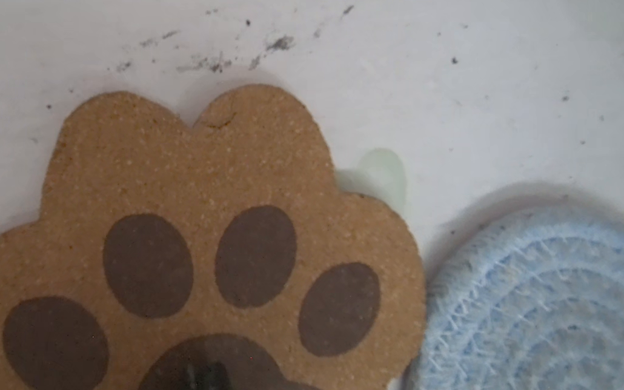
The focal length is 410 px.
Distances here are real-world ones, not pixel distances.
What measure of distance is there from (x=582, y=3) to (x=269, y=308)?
135mm

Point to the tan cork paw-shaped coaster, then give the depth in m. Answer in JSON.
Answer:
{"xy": [178, 306], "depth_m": 0.095}

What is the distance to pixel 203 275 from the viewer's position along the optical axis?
0.096m

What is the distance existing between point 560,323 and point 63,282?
0.139m

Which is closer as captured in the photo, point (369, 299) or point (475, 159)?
point (369, 299)

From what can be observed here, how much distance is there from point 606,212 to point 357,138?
0.277 ft

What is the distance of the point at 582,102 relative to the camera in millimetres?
153

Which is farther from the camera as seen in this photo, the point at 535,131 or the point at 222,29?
the point at 535,131

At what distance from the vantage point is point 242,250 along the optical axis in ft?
0.329

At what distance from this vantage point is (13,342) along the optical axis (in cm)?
8.1

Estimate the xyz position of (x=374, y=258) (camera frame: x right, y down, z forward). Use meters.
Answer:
(0.014, 0.015, 0.116)

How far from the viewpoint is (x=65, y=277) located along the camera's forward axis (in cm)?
8.4

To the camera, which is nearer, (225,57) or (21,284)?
(21,284)

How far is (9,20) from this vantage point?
0.082 meters

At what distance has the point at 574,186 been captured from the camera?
15.1 centimetres

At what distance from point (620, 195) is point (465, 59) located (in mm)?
66

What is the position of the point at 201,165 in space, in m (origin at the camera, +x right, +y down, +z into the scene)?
(-0.027, -0.007, 0.095)

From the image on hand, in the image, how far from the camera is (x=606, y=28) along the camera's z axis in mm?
156
